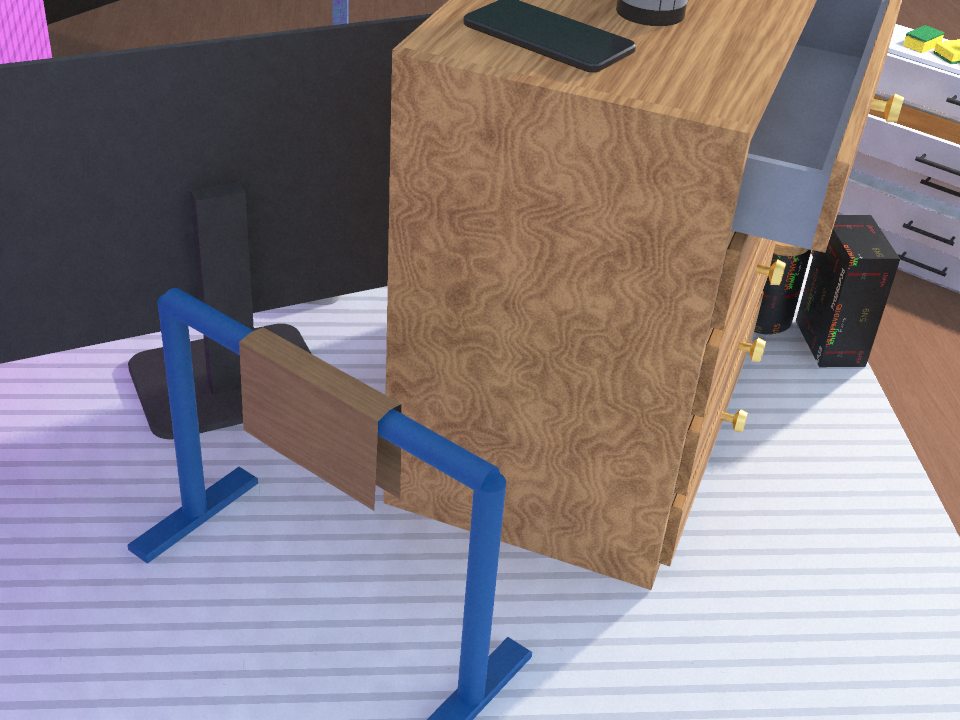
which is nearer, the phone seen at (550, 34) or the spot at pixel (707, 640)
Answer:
The phone seen at (550, 34)
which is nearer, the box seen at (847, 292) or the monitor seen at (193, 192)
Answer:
The monitor
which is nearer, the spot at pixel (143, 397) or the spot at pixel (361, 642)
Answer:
The spot at pixel (361, 642)
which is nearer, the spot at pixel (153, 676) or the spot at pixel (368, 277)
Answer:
The spot at pixel (153, 676)
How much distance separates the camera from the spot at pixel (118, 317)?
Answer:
1.41 m
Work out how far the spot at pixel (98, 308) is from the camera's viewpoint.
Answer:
1.39 m
